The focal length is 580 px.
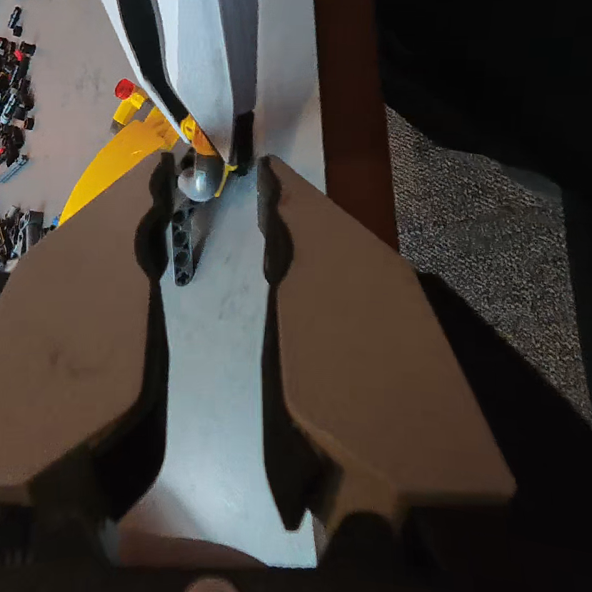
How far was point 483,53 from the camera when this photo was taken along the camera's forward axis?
242 millimetres

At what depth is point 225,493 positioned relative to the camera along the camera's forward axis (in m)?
0.18

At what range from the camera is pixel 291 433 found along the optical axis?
0.07 metres

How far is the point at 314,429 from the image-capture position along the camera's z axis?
7.4cm

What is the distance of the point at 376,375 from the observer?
0.267 feet

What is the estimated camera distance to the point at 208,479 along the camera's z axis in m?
0.19

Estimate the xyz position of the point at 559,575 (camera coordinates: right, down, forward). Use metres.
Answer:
(0.024, 0.026, 0.065)

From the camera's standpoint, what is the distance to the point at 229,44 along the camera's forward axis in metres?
0.11

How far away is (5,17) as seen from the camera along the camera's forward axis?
381 mm

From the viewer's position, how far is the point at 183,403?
0.648 feet
